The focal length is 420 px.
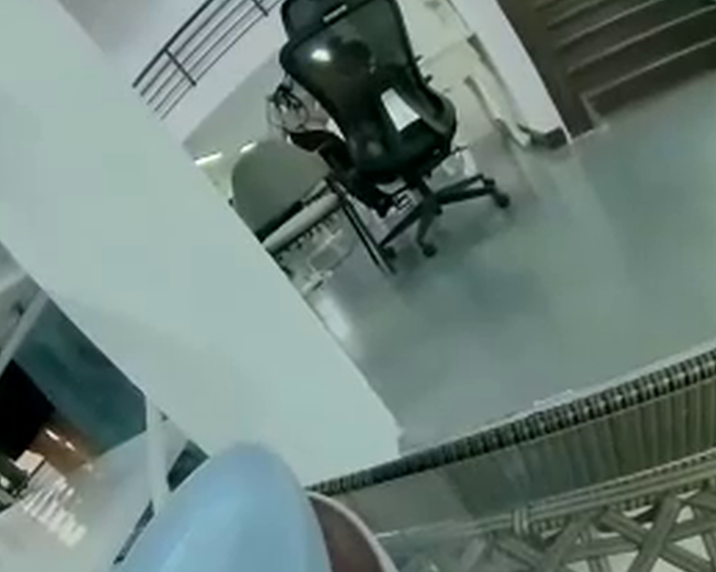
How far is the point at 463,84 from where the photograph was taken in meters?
2.426

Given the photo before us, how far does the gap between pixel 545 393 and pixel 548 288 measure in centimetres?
37.0

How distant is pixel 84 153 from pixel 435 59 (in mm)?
2441

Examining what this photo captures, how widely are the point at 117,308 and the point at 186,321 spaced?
0.114 metres

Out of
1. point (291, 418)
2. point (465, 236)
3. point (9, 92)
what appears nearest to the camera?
point (9, 92)

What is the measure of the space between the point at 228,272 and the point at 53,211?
0.282 metres

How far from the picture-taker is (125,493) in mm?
627

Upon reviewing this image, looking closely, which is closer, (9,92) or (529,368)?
(9,92)

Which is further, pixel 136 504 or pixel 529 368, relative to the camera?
pixel 529 368

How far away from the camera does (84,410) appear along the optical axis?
97.0 cm

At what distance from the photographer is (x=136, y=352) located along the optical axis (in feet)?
2.051

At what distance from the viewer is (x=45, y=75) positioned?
51.5 cm

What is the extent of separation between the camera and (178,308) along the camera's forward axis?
2.046ft

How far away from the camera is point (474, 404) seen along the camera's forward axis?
2.745 feet

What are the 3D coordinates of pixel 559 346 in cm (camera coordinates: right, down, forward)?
(42.5, 11.2, 83.8)

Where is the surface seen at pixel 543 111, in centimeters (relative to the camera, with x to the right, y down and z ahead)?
(92.0, -90.5, 207.6)

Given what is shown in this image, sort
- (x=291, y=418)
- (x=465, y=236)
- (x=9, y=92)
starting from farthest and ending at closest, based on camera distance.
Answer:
(x=465, y=236)
(x=291, y=418)
(x=9, y=92)

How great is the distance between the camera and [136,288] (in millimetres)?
601

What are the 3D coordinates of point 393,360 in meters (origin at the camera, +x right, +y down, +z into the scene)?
(0.106, 0.212, 1.198)

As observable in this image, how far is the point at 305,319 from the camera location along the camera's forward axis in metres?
0.735

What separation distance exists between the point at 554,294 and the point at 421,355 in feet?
1.239

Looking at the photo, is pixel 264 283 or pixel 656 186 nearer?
pixel 264 283

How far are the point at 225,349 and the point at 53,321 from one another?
66.5 centimetres
